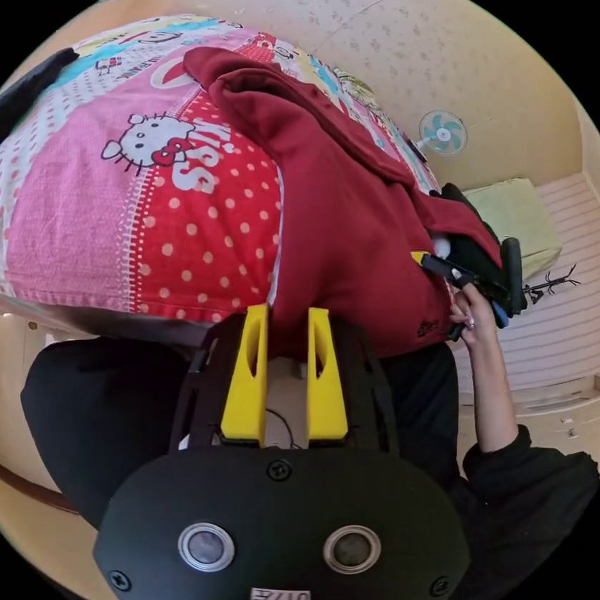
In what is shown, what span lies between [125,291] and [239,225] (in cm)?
10.3

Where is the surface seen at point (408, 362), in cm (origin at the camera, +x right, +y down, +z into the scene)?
(32.3, 17.8, 53.4)

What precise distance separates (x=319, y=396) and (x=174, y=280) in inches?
5.06

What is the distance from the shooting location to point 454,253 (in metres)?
0.50

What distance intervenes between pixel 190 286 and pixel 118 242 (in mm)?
64

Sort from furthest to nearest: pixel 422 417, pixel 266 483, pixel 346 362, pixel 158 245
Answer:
pixel 422 417, pixel 158 245, pixel 346 362, pixel 266 483

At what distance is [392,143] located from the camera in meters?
0.79

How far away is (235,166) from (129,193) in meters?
0.09

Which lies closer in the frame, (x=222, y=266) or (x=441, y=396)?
(x=222, y=266)

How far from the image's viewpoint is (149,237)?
0.377 ft

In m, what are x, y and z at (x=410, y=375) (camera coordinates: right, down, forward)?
(0.315, 0.209, 0.504)

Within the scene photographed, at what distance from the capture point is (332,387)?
2.95 inches

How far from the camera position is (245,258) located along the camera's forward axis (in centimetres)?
15.6

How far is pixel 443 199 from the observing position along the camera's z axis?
56.9cm

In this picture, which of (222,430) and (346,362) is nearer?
(222,430)

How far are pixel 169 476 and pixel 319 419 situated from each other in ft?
0.17

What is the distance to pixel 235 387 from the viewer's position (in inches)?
2.83

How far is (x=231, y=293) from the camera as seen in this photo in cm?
15.7

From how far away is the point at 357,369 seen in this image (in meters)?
0.08

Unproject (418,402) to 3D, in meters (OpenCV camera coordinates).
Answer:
(0.314, 0.261, 0.436)

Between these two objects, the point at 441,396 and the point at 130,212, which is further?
the point at 441,396

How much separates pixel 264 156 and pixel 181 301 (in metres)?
0.17

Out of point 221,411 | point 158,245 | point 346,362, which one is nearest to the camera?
point 221,411
